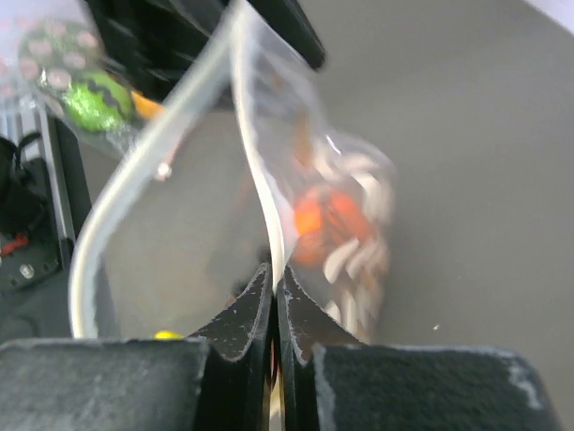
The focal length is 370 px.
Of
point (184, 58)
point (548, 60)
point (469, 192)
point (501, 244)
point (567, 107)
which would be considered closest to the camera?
point (184, 58)

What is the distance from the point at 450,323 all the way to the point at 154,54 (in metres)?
0.34

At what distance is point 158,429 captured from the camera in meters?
0.03

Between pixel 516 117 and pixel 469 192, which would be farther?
pixel 516 117

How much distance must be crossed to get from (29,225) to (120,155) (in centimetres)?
14.2

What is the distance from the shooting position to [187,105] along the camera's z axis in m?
0.18

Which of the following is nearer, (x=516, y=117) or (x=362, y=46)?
(x=516, y=117)

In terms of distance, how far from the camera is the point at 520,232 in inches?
15.38

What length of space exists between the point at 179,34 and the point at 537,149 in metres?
0.44

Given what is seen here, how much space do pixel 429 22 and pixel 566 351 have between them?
19.02 inches

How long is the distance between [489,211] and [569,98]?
0.20 meters

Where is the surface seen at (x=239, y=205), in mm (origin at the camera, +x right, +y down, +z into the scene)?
(-57, -12, 446)

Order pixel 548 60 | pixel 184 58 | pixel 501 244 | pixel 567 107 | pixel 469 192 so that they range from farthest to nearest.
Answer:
pixel 548 60, pixel 567 107, pixel 469 192, pixel 501 244, pixel 184 58

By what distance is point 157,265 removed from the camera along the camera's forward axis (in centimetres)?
42.0

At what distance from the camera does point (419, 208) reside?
0.42 m

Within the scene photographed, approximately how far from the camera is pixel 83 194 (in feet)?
1.64

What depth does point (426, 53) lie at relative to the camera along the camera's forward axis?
534mm

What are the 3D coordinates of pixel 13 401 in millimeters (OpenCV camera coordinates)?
(-23, 16, 30)

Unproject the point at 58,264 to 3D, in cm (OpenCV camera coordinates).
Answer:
(-27.8, 5.9, 44.0)

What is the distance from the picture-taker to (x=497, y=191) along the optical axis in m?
0.42

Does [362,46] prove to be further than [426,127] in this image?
Yes

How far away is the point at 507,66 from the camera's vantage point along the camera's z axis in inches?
19.78

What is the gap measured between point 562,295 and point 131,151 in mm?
522
